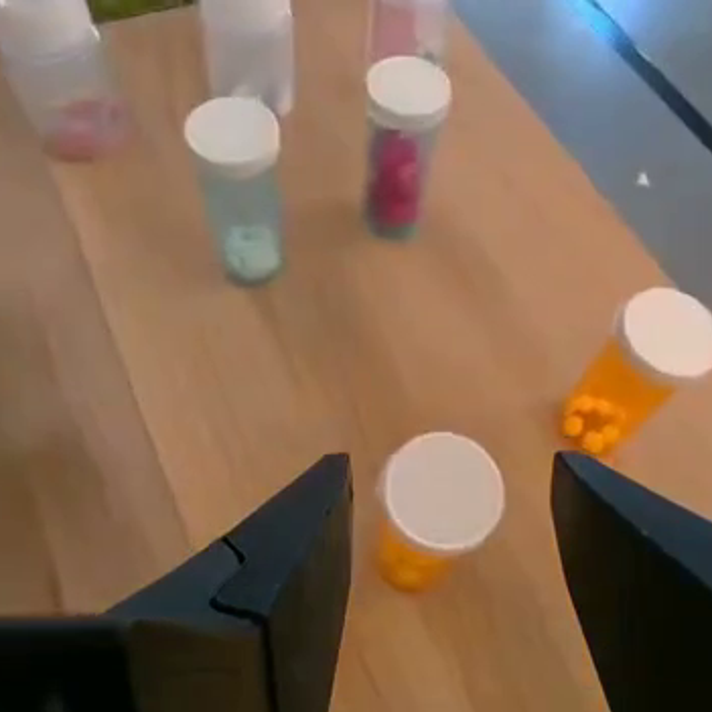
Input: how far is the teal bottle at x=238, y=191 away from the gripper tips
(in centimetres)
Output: 11.8
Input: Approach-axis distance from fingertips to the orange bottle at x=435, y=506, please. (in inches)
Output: 0.9
